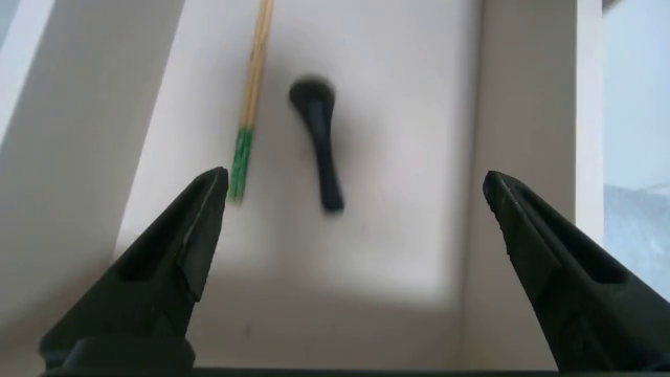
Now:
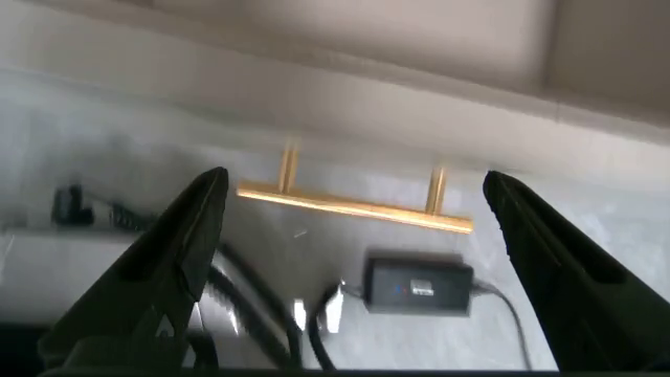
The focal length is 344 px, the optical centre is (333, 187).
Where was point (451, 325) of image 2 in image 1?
out of view
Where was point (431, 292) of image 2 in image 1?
out of view
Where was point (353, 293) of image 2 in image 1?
out of view
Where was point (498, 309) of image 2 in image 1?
out of view
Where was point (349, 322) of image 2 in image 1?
out of view
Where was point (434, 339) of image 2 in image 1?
out of view
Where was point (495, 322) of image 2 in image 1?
out of view
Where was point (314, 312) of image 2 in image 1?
out of view
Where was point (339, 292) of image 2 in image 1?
out of view
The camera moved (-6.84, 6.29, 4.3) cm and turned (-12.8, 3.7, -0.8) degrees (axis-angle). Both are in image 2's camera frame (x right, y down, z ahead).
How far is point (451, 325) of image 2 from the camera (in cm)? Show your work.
In image 1: out of view, so can't triangulate
Depth ≈ 69.8 cm
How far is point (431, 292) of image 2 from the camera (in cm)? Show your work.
In image 1: out of view, so can't triangulate
Depth ≈ 65.7 cm
